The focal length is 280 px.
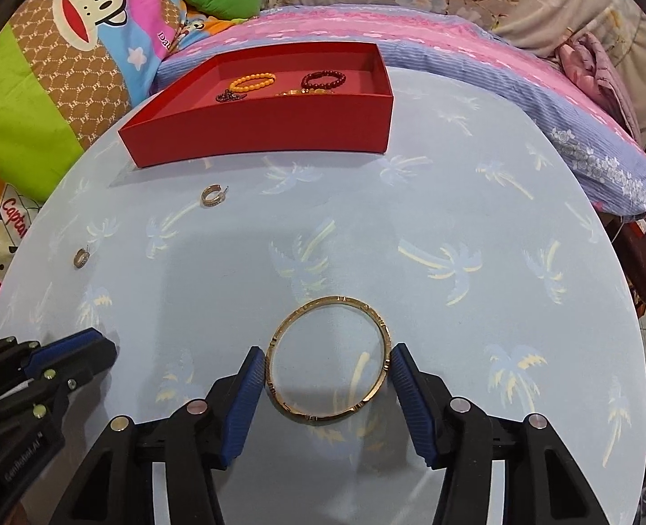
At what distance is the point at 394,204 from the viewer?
17.4 cm

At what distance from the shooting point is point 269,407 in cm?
11.1

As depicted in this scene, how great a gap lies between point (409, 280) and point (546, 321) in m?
0.091

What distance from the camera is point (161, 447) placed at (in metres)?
0.058

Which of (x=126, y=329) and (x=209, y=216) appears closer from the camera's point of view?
(x=126, y=329)

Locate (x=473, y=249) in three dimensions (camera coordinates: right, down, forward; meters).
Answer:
(0.091, -0.009, 0.153)

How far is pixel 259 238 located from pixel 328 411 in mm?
105

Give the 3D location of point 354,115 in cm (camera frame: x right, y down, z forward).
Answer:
(2.2, -10.6, 17.9)

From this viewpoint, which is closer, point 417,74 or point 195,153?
point 195,153

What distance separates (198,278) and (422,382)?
0.131m

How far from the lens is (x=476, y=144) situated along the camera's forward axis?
22.0 cm

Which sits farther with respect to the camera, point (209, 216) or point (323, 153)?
point (323, 153)

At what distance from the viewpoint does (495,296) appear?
13.4 cm

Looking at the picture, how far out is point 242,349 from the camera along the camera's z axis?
0.417 ft

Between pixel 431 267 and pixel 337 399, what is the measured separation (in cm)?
8.7

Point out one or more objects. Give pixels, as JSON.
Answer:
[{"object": "gold bangle", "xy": [330, 360]}]

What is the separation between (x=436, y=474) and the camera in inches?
3.44

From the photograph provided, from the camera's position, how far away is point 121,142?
28.0cm
